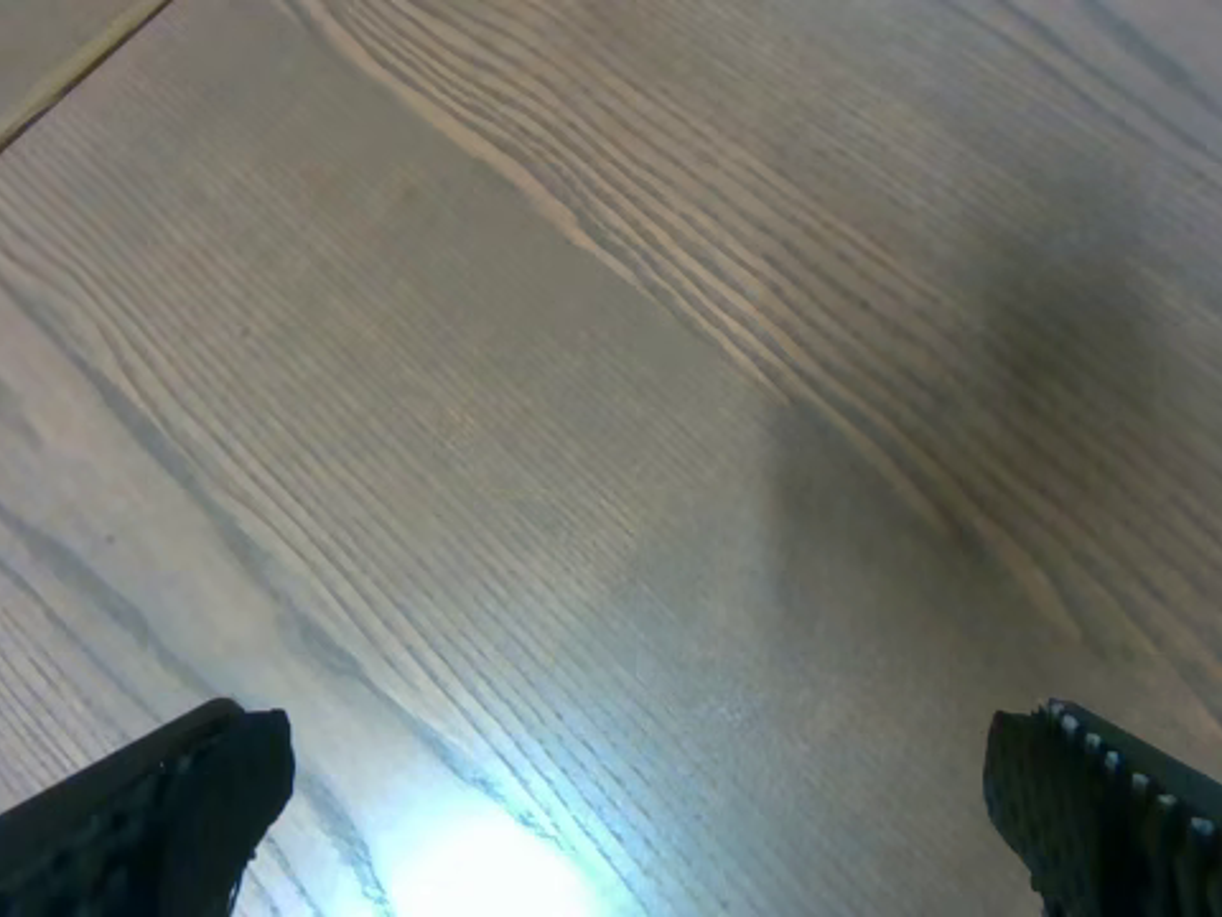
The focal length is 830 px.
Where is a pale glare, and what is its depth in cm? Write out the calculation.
Position in the image: (487, 869)
Opposite edges: (406, 864), (571, 864)
Size in pixels = 571 − 406 = 165 px
Actual size ≈ 6.2 cm
Distance from the camera = focal length × actual size ÷ size in pixels = 830 × 6.2 ÷ 165 = 31.2 cm
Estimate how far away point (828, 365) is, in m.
0.34
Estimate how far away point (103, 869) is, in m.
0.07
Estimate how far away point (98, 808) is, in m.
0.07
